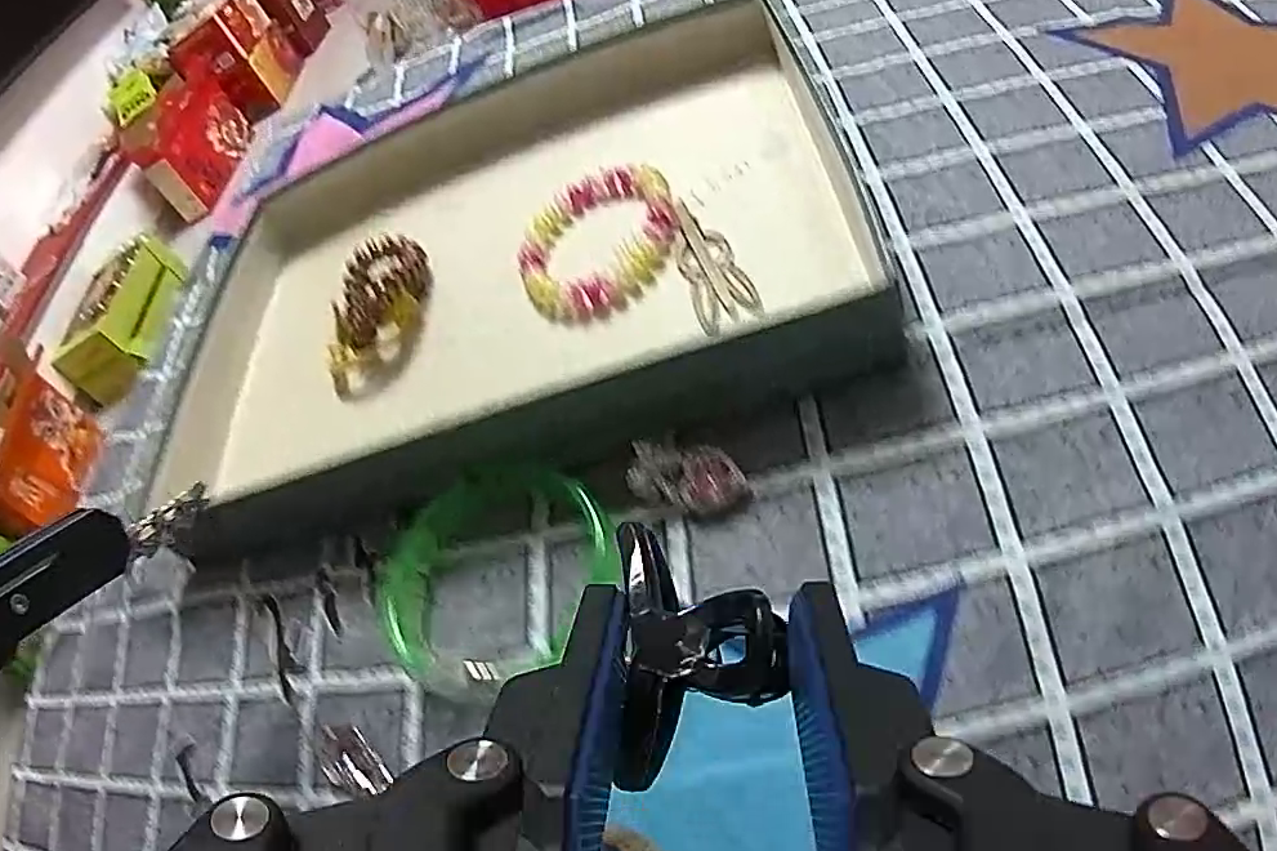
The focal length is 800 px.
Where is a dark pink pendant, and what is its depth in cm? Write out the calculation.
Pixel: (693, 475)
Endpoints: (626, 477), (749, 485)
Size in pixels = √((749 − 626)² + (485 − 477)²) = 123 px
Real size ≈ 3.4 cm
Distance from the camera = focal length × real size / size in pixels = 800 × 3.4 / 123 = 22.1 cm
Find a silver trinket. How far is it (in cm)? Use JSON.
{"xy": [358, 758], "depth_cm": 20.2}
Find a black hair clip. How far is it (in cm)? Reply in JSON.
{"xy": [693, 655], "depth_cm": 11.0}
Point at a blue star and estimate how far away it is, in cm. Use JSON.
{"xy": [764, 810], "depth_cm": 16.8}
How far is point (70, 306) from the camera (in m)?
1.508
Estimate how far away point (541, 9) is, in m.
0.469
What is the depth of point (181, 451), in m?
0.284
